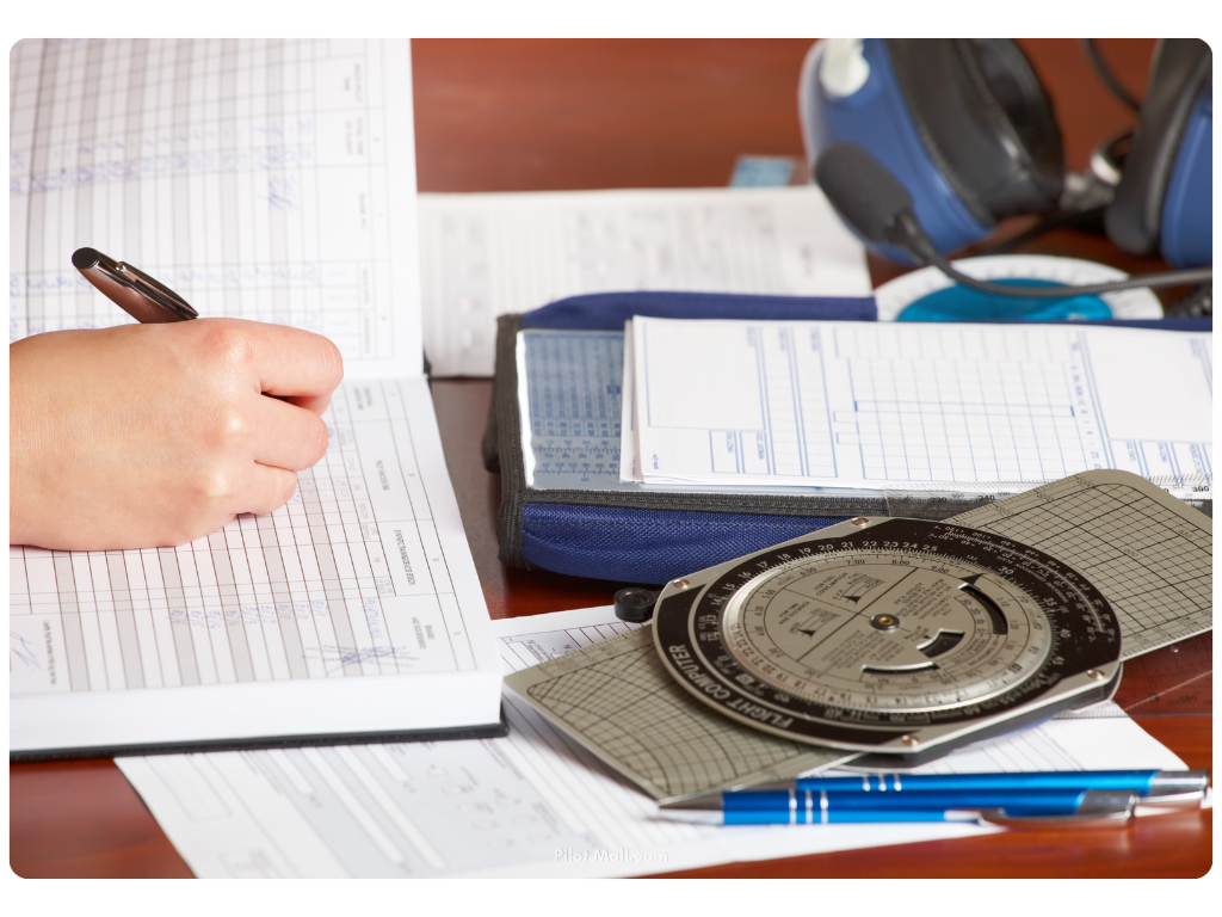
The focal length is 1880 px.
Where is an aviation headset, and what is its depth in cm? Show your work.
Pixel: (1004, 148)
Edge pixels: (802, 122), (1213, 177)
Apparent span = √((1213 - 802)² + (177 - 122)²) = 415 px
Real span ≈ 15.9 cm
Distance from the camera = focal length · real span / apparent span = 1880 · 15.9 / 415 = 72.0 cm
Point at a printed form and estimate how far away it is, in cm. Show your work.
Pixel: (519, 799)
Edge pixels: (153, 813), (1179, 762)
Apparent span = √((1179 - 153)² + (813 - 762)²) = 1027 px
Real span ≈ 25.2 cm
Distance from the camera = focal length · real span / apparent span = 1880 · 25.2 / 1027 = 46.1 cm
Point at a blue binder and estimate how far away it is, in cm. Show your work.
Pixel: (664, 517)
Edge pixels: (503, 493), (1211, 326)
Apparent span = √((1211 - 503)² + (493 - 326)²) = 727 px
Real span ≈ 21.1 cm
Distance from the camera = focal length · real span / apparent span = 1880 · 21.1 / 727 = 54.6 cm
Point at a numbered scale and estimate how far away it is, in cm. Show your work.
Pixel: (888, 639)
Edge pixels: (654, 634), (1119, 639)
Apparent span = √((1119 - 654)² + (639 - 634)²) = 465 px
Real span ≈ 11.9 cm
Distance from the camera = focal length · real span / apparent span = 1880 · 11.9 / 465 = 48.1 cm
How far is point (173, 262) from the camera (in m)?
0.641
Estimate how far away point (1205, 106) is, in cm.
67.7
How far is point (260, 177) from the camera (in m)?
0.656
